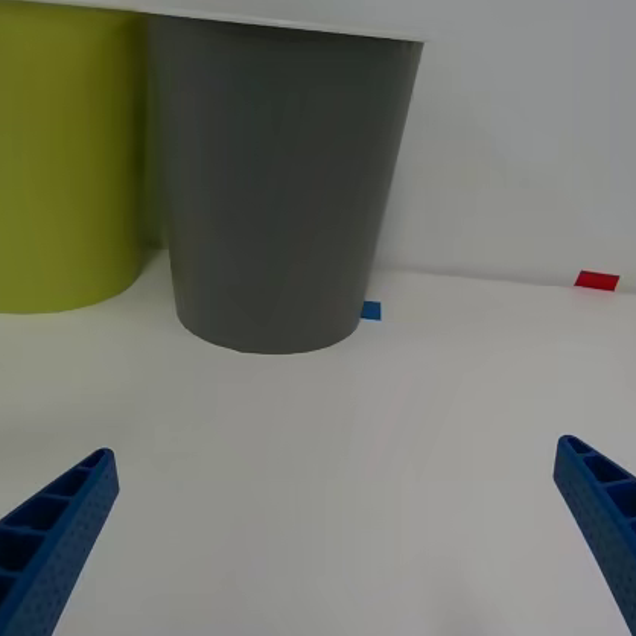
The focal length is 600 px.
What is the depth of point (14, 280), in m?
0.457
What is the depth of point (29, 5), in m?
0.369
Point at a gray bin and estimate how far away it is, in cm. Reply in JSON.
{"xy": [277, 180], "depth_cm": 38.7}
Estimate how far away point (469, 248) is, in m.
0.635
